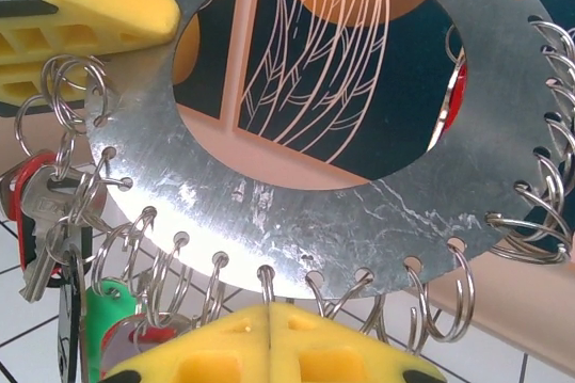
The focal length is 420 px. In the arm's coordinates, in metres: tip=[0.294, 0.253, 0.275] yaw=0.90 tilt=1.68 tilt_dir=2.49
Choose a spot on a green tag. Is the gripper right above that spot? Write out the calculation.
Green tag: pixel (114, 299)
Where the gripper would land: (270, 327)
Offset right in the image ≈ -0.044 m
Offset up in the image ≈ 0.029 m
Image right, in the arm's axes = (cos(yaw), sin(yaw)) = (cos(0.90), sin(0.90)) = (0.622, 0.783)
Image up, in the arm's axes = (-sin(yaw), cos(yaw)) = (-0.783, 0.622)
Move = offset right × image right + offset up × image up = -0.044 × (0.622, 0.783) + 0.029 × (-0.783, 0.622) = (-0.050, -0.016) m
New position = tip + move = (0.294, 0.253) + (-0.050, -0.016) = (0.244, 0.237) m
Distance to move = √((-0.050)² + (-0.016)²) = 0.052 m
Lined up (within 0.02 m)? 0.052 ≥ 0.02, so no
